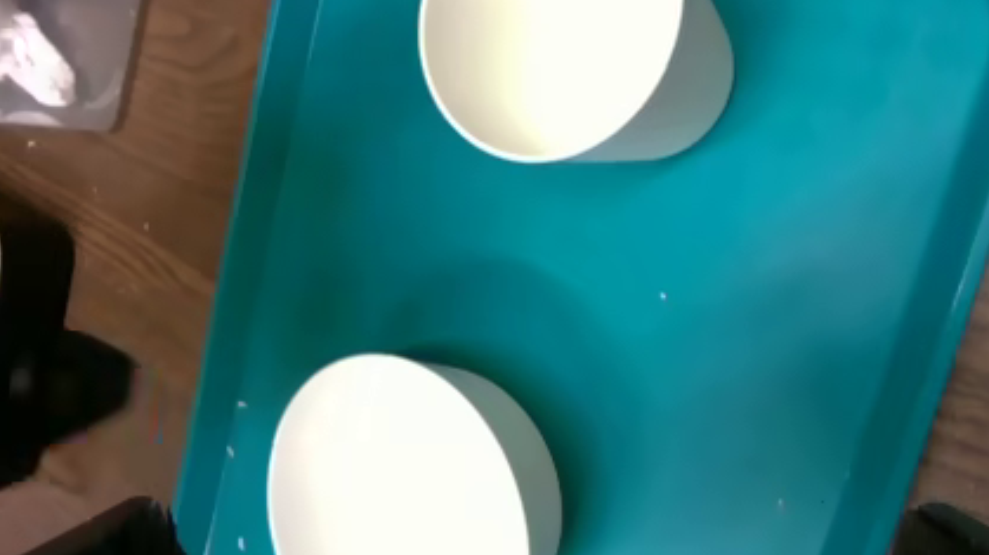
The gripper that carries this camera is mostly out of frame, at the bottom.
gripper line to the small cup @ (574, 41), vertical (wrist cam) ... Up 41 mm
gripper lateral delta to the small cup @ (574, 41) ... Right 9 mm
